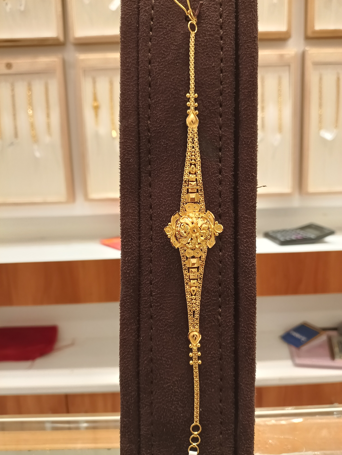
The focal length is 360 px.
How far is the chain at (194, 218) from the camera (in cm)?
15.2
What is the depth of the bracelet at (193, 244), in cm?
15.2
